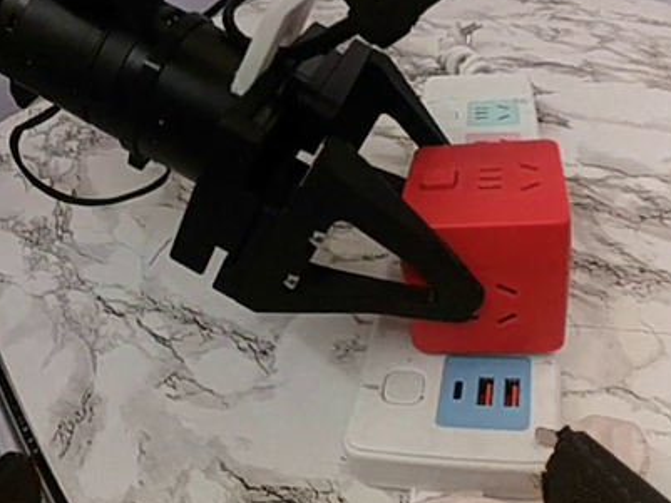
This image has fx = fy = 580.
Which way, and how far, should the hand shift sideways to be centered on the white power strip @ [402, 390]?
5 centimetres to the right.
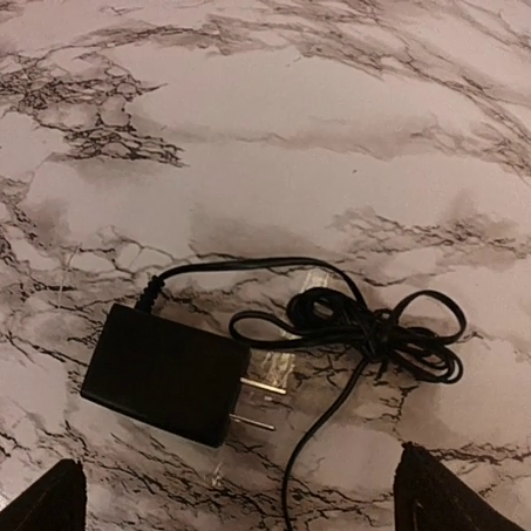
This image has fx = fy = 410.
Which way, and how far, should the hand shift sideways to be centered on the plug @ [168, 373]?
2 centimetres to the left.
